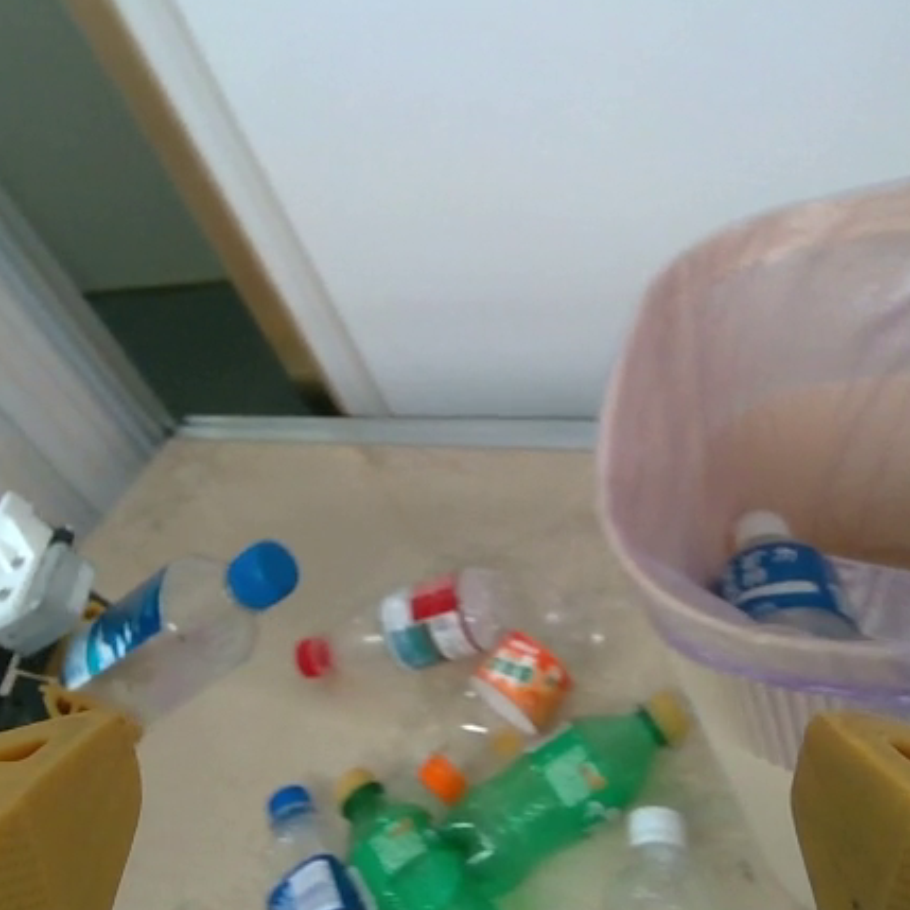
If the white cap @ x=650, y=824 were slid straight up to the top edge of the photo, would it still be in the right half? yes
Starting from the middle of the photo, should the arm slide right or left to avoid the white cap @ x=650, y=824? left
